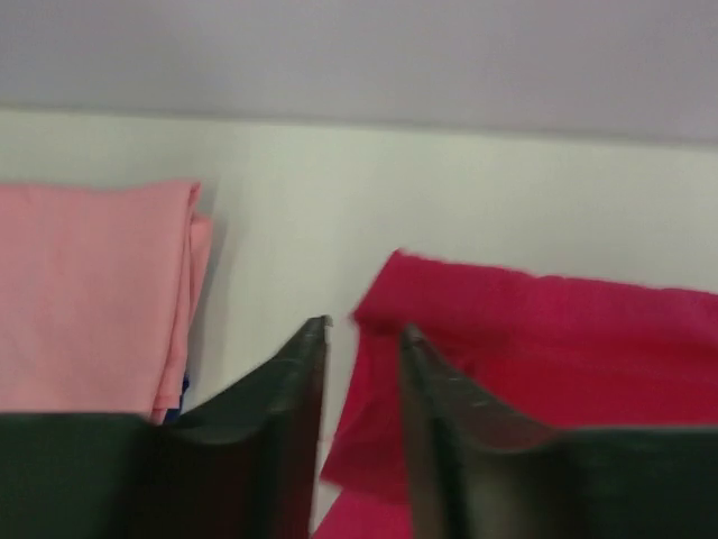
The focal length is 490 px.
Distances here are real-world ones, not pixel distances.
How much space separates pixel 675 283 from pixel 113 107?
0.59 meters

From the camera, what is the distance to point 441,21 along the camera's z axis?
0.38m

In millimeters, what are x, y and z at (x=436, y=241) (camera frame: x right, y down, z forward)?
(75, -26, 466)

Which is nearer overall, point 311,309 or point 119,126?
point 311,309

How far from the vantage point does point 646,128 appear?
1.555 feet

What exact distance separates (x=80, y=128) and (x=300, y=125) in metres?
0.23

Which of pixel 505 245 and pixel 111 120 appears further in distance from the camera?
pixel 111 120

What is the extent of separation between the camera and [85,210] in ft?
1.40

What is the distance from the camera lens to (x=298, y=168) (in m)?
0.49

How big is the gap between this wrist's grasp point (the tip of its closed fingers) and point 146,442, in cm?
11.6

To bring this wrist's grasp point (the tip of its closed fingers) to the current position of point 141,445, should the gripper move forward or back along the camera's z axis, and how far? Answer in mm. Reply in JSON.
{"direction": "back", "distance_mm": 115}

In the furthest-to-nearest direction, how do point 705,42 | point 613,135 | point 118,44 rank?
point 613,135 → point 118,44 → point 705,42

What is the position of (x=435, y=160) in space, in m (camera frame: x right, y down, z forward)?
(0.079, -0.112, 0.496)

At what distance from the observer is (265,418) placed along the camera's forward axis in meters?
0.08

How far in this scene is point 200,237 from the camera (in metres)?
0.41

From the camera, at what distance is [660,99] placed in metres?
0.43

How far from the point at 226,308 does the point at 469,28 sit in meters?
0.31

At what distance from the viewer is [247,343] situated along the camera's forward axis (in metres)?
0.43

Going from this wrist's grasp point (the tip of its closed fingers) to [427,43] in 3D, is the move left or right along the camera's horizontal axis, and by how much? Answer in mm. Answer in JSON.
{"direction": "right", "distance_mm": 57}

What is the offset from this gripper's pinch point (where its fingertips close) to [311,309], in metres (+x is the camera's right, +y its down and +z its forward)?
(-0.043, 0.017, 0.294)

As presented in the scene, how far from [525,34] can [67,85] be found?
431mm

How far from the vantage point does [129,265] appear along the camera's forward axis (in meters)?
0.40

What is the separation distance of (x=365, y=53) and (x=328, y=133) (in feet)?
0.37

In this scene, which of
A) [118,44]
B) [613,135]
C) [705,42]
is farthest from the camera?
[613,135]

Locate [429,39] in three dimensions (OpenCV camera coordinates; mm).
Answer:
(57, -187, 392)

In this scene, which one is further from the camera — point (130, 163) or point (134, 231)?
point (130, 163)

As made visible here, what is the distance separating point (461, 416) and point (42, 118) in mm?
597
